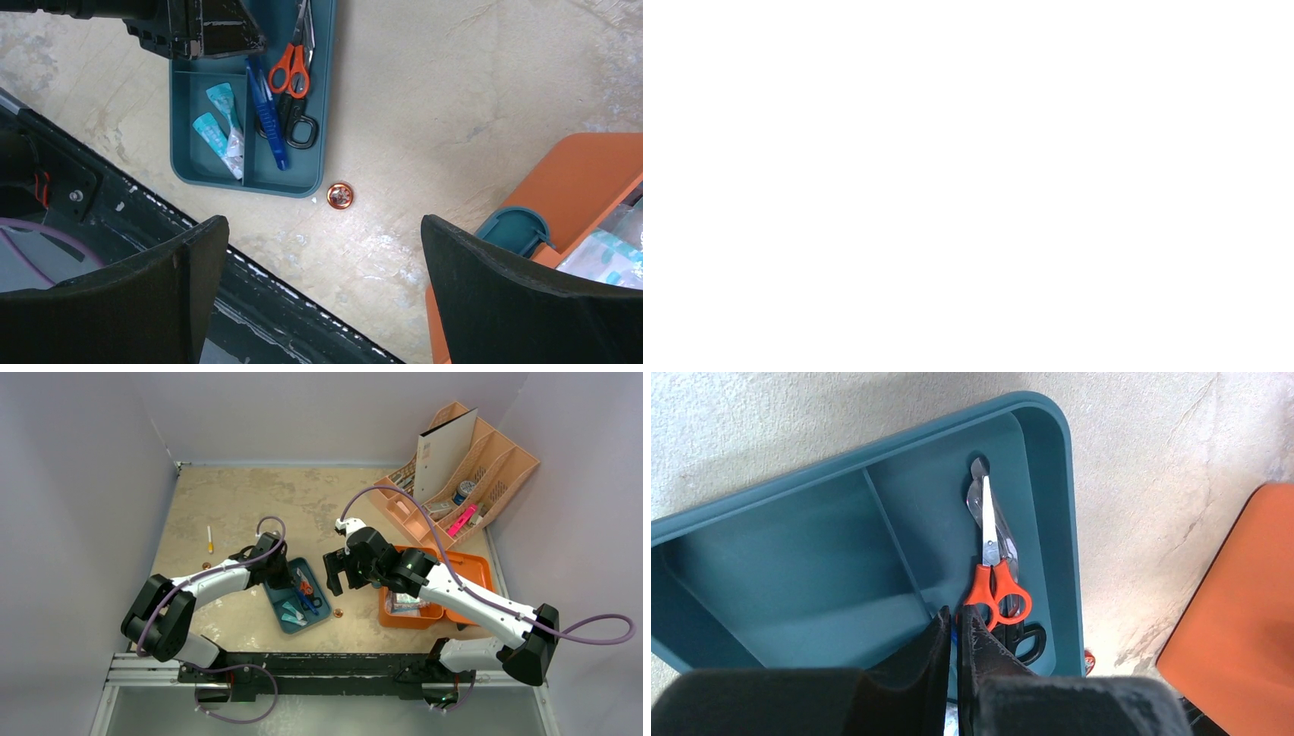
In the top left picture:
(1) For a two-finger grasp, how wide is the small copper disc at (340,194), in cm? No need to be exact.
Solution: A grasp on the small copper disc at (340,194) requires a jaw opening of about 3cm.
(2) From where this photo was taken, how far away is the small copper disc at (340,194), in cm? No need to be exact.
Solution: The distance from the camera to the small copper disc at (340,194) is 32cm.
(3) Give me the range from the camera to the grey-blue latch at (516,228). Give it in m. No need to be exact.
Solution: The grey-blue latch at (516,228) appears at a camera distance of 0.20m.
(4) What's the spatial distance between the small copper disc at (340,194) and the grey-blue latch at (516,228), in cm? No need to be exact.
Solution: In the real scene, the small copper disc at (340,194) and the grey-blue latch at (516,228) are separated by 16cm, point to point.
